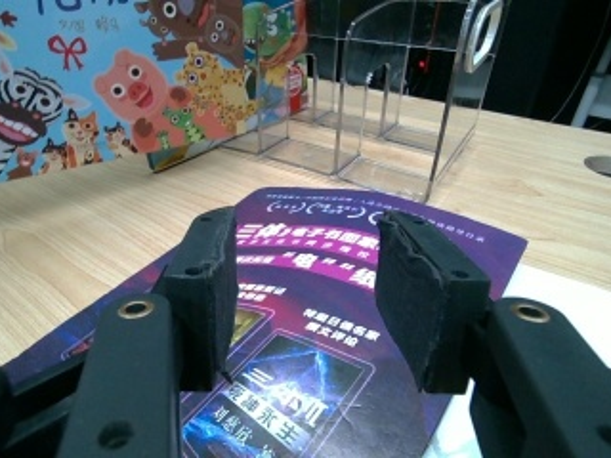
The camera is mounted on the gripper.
(1) Measure pixel (237, 96) to the giraffe at (60, 94), straight line. A rough figure will do.
Solution: Just about 16 centimeters.
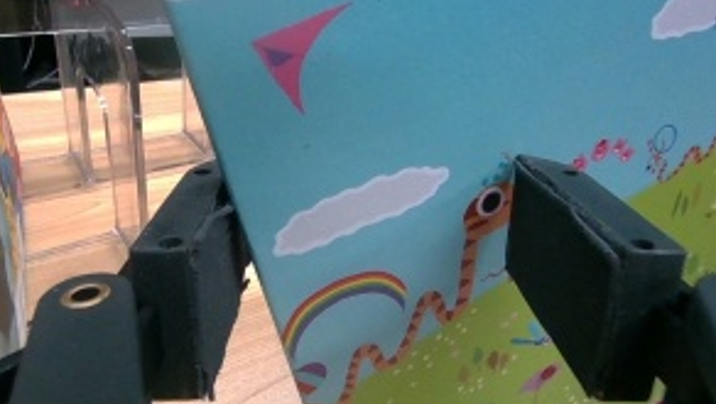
(2) Measure the book at (543, 57) to pixel (506, 307), straight line. A rough figure will do.
Solution: Just about 6 centimeters.
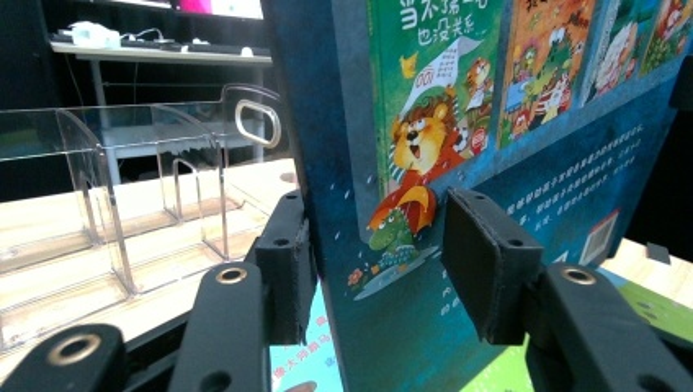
(3) Measure pixel (330, 167) to pixel (437, 204), straight line. A rough figure will do.
Solution: Just about 4 centimeters.
